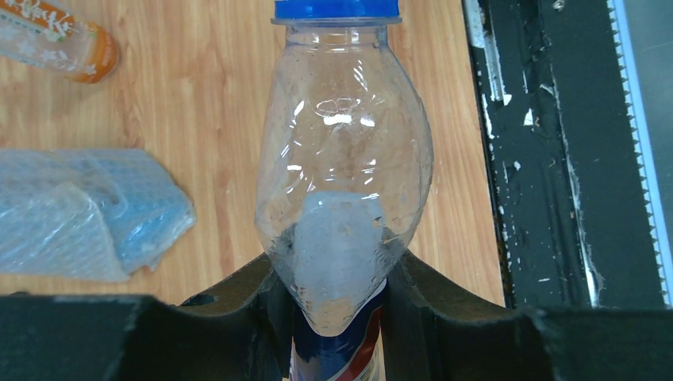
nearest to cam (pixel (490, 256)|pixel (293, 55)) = Pixel (293, 55)
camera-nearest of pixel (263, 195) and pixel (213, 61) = Pixel (263, 195)
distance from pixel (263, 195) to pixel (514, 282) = 11.5 inches
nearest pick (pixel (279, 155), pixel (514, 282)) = Pixel (279, 155)
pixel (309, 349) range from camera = 4.0 inches
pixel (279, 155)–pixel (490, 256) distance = 11.1 inches
